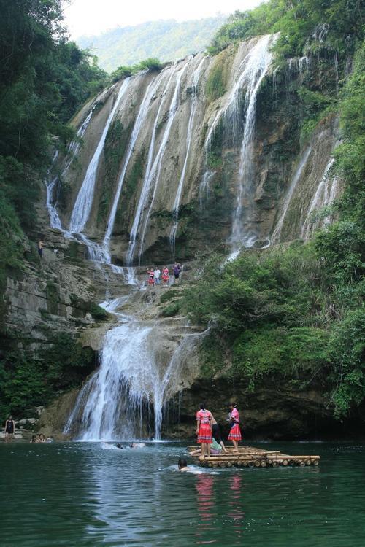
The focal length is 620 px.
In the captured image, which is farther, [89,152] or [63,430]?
[89,152]

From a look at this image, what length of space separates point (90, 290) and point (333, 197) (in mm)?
11898

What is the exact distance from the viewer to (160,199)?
1380 inches

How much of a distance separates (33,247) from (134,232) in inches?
398

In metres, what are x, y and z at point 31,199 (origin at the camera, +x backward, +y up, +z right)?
(-30.98, 3.70, -7.57)

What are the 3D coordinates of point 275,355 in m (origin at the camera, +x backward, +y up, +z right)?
(-18.95, -2.51, 2.84)

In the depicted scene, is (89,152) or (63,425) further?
(89,152)

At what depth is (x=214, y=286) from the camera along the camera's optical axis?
21578 millimetres

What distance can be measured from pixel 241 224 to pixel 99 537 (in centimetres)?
2710

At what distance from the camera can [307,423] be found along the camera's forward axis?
19.1 meters

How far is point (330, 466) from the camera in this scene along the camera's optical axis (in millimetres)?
12625

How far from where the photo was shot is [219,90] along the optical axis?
117ft

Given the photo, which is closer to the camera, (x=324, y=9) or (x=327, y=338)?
(x=327, y=338)

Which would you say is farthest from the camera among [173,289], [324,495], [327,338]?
[173,289]

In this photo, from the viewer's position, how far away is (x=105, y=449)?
55.0 ft

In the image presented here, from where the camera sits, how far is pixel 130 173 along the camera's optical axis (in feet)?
124

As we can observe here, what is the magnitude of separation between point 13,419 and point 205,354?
25.5 ft

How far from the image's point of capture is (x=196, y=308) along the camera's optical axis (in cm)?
2184

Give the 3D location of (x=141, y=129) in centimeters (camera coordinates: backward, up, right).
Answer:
(-3922, 912, -261)

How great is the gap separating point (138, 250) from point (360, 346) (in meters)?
19.6

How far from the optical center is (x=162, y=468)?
1238 centimetres

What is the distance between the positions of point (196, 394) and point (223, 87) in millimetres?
21486

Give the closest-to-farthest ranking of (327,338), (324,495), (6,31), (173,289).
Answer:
(324,495)
(327,338)
(6,31)
(173,289)
